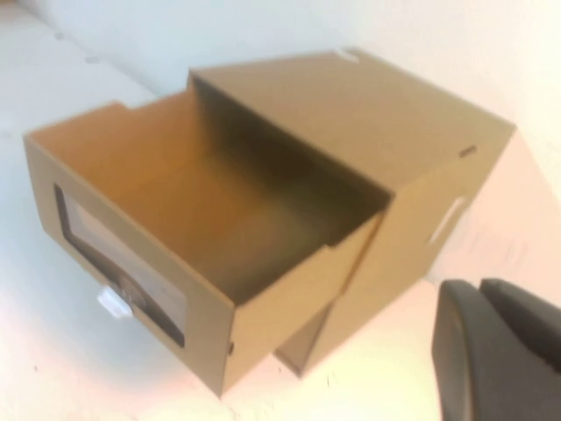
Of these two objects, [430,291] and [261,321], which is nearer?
[261,321]

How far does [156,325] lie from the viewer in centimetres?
47.3

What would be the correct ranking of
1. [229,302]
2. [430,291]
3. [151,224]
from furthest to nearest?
1. [430,291]
2. [151,224]
3. [229,302]

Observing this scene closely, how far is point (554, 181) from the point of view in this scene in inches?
26.01

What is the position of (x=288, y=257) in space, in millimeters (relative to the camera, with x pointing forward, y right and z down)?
(579, 17, 45)

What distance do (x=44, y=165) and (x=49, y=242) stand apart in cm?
28.2

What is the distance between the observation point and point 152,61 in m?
1.132

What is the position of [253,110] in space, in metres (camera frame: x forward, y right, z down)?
(0.555, -0.021, -0.112)

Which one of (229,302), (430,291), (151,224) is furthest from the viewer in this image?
(430,291)

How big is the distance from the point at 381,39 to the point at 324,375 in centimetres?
46.7

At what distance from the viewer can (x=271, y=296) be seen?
396 millimetres

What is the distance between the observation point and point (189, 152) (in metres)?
0.654

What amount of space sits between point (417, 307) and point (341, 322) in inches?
8.76

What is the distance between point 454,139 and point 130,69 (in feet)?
2.718

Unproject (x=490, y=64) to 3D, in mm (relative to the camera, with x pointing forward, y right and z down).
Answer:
(663, 269, -189)

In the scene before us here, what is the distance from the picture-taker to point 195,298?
0.400m

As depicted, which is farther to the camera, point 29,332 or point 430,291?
point 430,291

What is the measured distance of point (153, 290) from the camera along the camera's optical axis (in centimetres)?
45.2

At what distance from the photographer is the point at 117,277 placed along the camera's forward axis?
490mm

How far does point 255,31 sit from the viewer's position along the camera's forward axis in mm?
911

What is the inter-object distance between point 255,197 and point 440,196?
8.49 inches

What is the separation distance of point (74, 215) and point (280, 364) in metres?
0.302

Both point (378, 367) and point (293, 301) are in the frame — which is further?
point (378, 367)
